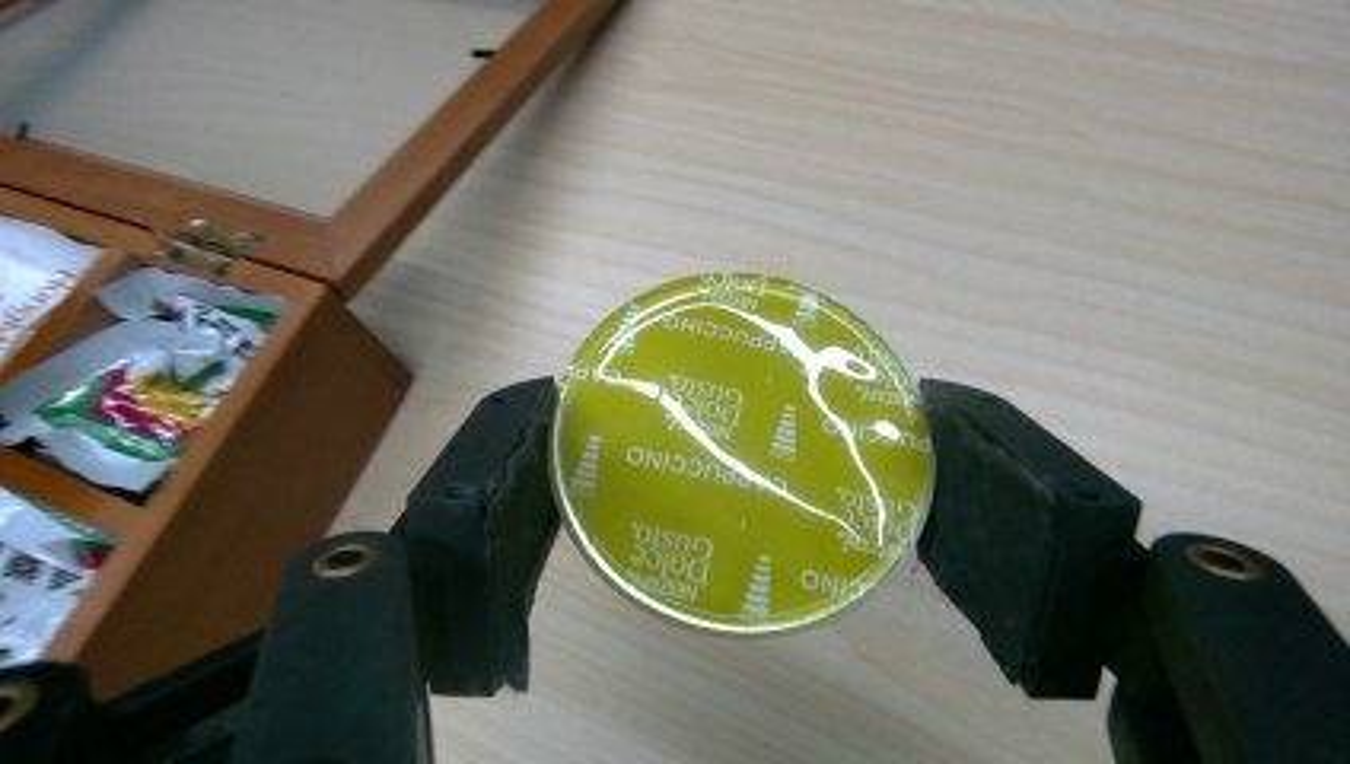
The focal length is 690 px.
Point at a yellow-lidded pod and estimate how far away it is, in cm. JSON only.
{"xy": [743, 466], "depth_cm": 8.2}
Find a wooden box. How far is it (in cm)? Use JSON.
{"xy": [240, 507], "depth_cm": 16.5}
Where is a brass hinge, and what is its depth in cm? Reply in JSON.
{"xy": [208, 246], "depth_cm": 18.4}
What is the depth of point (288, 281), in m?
0.174
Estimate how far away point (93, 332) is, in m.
0.182
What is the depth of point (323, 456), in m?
0.187
